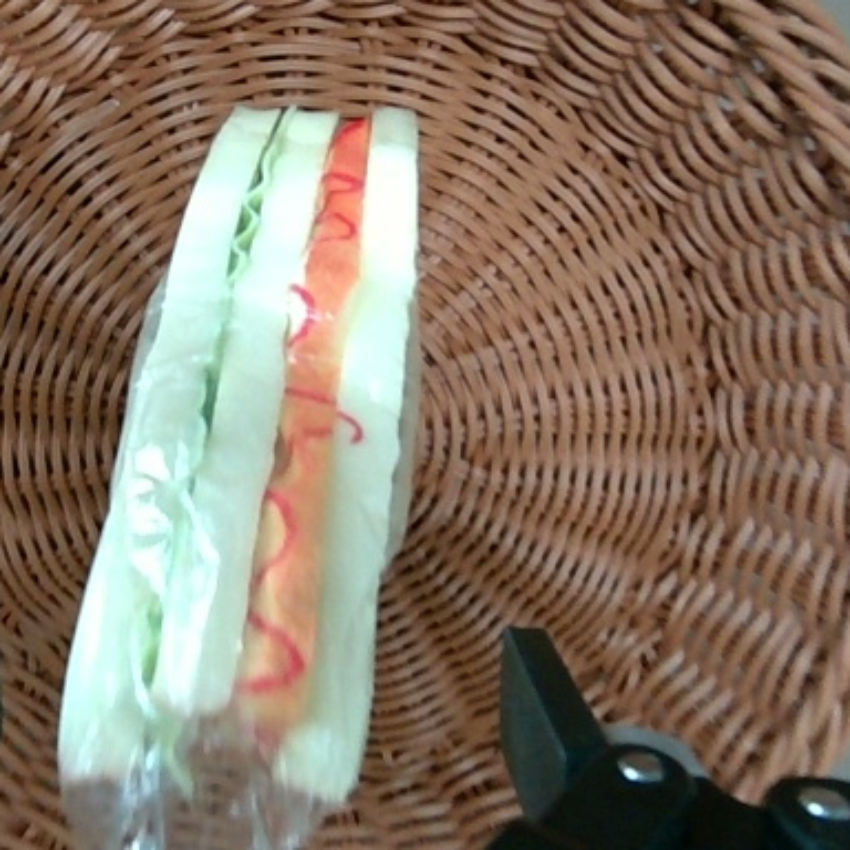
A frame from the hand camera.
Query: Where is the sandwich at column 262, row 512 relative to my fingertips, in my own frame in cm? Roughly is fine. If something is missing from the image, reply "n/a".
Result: right 0, up 3, back 2
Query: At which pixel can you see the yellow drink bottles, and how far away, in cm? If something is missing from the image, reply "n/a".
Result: n/a
